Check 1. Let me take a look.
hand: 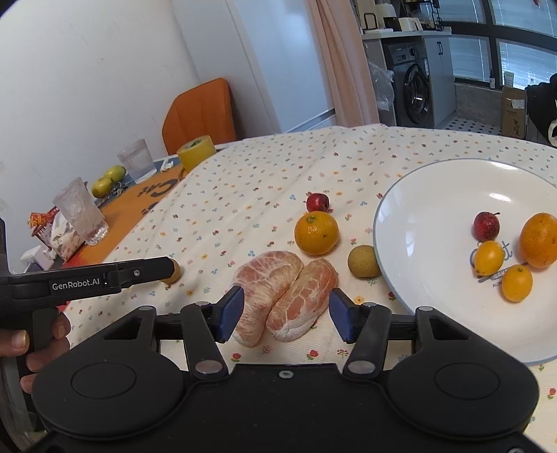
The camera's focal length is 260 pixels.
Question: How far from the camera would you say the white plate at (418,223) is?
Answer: 20.1 cm

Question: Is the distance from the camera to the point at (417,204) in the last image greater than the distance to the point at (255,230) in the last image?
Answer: no

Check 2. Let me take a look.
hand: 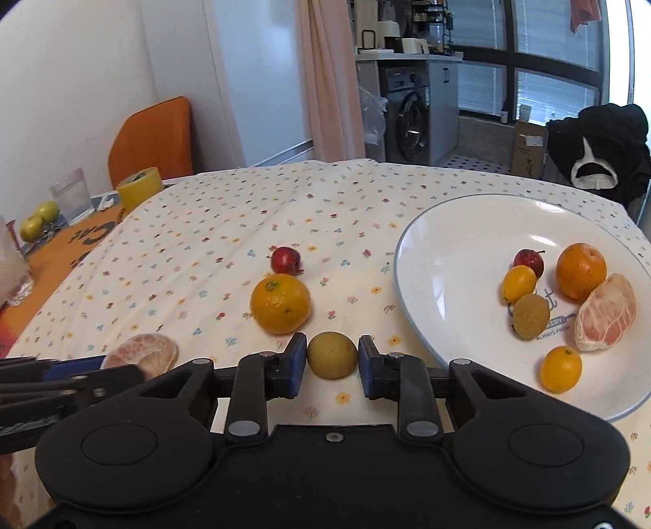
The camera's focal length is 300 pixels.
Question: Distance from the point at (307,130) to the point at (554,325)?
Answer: 110.9 cm

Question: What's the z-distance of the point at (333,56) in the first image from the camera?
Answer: 94.6 cm

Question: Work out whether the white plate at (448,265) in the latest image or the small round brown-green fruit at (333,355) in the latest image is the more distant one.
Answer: the white plate

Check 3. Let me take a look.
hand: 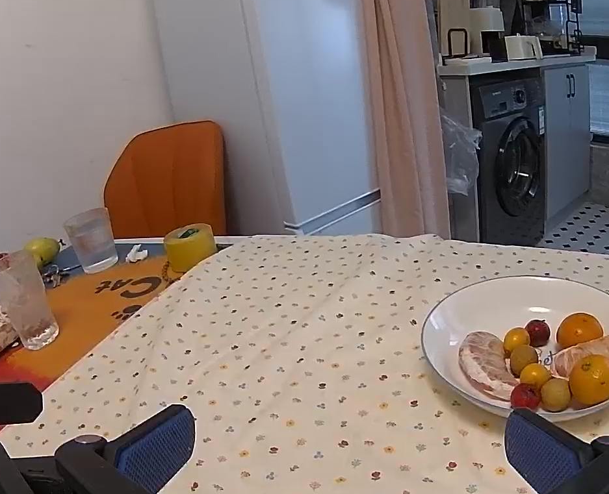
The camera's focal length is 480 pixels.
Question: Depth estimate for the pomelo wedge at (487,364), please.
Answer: 37.8 cm

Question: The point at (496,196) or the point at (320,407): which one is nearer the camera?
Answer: the point at (320,407)

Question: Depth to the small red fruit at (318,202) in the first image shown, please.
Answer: 26.4 cm

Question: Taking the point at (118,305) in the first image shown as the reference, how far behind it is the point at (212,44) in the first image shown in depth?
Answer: 62.4 cm

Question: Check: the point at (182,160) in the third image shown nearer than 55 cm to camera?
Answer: no

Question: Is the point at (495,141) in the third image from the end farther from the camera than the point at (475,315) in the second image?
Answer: yes

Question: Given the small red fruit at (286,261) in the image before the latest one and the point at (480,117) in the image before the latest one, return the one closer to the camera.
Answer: the small red fruit at (286,261) in the image before the latest one

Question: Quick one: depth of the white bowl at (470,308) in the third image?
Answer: 45.3 cm

